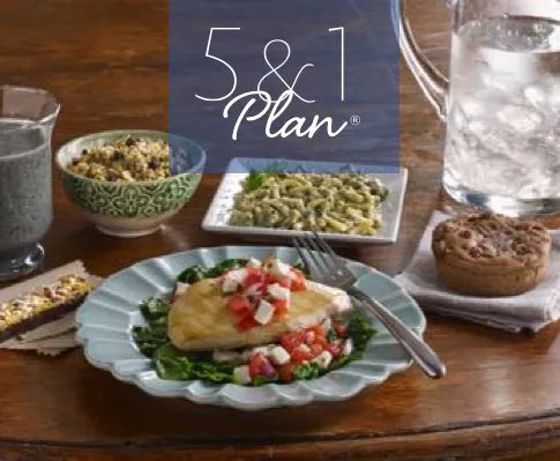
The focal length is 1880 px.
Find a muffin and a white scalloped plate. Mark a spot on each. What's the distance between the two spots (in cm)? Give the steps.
Muffin: pixel (491, 254), depth ≈ 149.2 cm
White scalloped plate: pixel (159, 281), depth ≈ 149.2 cm
Offset across the image ≈ 26.4 cm
Depth offset = 149.2 - 149.2 = 0.0 cm
Distance = sqrt(offset across the image^2 + depth offset^2) = sqrt(26.4^2 + 0.0^2) = 26.4 cm
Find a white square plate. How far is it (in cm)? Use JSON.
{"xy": [285, 165], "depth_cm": 169.4}
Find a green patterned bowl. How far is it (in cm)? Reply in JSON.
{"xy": [133, 195], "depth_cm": 157.8}
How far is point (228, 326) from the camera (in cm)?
138.2
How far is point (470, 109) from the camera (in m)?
1.634
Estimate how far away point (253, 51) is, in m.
2.052
